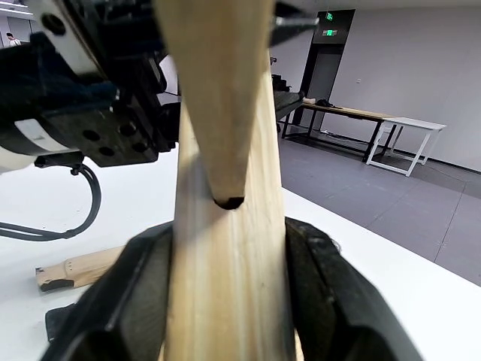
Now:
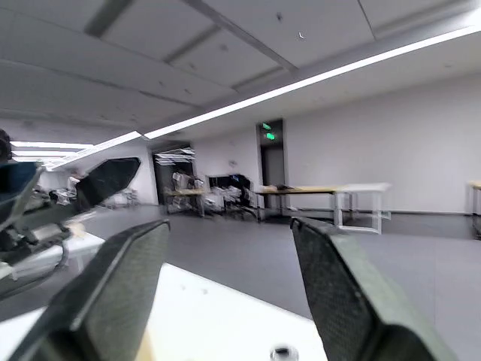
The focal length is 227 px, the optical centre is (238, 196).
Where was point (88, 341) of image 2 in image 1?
on the gripper
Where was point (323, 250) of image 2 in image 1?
on the gripper
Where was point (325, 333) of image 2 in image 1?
on the gripper
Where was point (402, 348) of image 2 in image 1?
on the gripper
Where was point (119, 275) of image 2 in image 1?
on the gripper
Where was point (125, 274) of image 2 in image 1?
on the gripper
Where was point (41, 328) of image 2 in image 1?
on the gripper
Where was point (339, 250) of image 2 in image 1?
on the gripper
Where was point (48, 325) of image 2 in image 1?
on the gripper
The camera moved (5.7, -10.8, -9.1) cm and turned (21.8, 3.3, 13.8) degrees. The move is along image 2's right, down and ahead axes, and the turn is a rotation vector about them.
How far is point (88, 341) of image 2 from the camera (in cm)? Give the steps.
Same point in image 1: it moves with the camera, so can't triangulate
Depth ≈ 5.2 cm
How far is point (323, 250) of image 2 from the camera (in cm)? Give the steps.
Same point in image 1: it moves with the camera, so can't triangulate
Depth ≈ 6.9 cm
